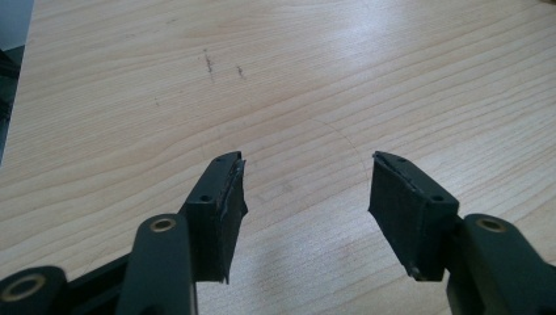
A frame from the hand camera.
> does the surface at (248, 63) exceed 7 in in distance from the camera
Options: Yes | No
Yes
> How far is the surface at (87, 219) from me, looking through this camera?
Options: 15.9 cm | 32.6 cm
15.9 cm
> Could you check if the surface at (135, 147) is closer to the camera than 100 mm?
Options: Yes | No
No
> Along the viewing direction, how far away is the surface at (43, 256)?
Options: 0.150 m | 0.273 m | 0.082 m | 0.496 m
0.150 m
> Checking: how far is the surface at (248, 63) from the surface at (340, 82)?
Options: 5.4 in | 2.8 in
2.8 in
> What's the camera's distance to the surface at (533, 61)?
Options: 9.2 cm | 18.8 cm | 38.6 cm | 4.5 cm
18.8 cm
